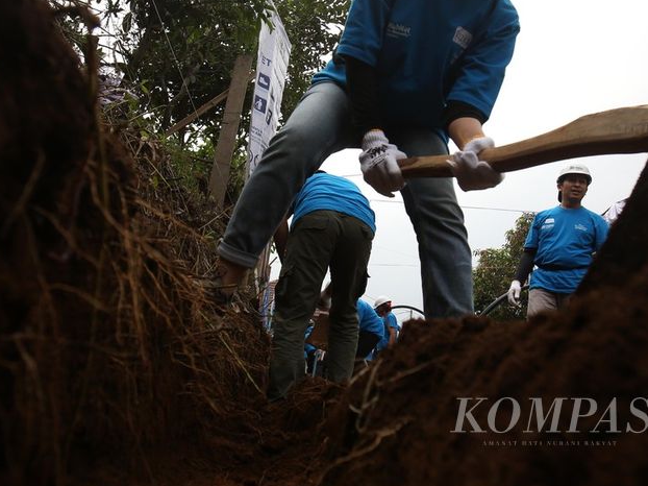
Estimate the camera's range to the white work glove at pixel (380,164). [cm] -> It's about 182.9 cm away.
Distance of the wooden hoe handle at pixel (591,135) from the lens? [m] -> Roughly 1.408 m from the viewpoint.
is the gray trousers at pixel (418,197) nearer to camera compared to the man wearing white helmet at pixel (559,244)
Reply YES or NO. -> YES
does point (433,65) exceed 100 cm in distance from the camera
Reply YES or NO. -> YES
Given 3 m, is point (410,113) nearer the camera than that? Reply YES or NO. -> YES
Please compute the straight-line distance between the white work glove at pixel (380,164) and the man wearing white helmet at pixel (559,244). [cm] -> I'd say 224.1 cm.
